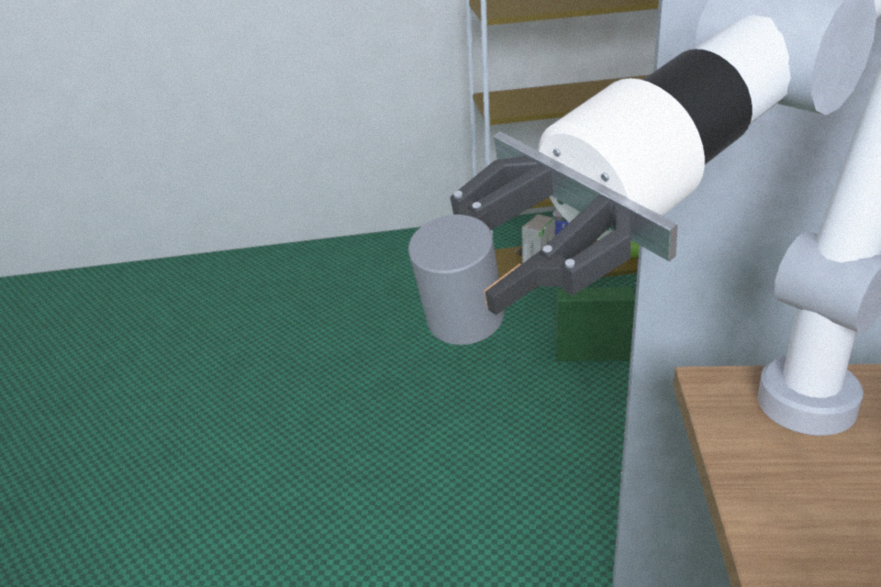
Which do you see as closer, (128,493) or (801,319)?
(801,319)

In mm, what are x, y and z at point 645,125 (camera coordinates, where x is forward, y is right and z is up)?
(422, 105, 86)

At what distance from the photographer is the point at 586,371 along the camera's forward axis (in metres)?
2.26

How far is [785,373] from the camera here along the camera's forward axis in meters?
0.83

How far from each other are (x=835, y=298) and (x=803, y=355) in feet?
0.27

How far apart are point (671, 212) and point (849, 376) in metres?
0.30

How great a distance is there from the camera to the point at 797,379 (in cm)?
81.4

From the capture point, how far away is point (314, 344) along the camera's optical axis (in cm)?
244.5

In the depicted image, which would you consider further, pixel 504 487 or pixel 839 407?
pixel 504 487

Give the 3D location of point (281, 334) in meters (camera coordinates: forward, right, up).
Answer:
(2.500, -0.481, -0.123)

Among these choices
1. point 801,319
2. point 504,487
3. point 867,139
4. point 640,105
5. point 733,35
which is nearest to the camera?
point 640,105

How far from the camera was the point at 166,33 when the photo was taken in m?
2.56

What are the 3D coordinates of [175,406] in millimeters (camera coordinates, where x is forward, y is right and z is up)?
(2236, -715, -306)

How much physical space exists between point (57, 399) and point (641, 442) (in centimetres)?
172.4

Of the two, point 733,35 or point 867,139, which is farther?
point 867,139

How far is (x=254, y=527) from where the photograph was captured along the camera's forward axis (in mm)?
1856

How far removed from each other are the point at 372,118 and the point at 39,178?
112.0 cm

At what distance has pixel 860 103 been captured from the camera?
3.117 feet

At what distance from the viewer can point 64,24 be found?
98.65 inches

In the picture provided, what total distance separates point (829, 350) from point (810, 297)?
6.3 centimetres

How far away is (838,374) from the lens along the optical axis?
0.80 m

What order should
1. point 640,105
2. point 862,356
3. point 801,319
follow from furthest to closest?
point 862,356 > point 801,319 > point 640,105

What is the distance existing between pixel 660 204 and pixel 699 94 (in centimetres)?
6.7
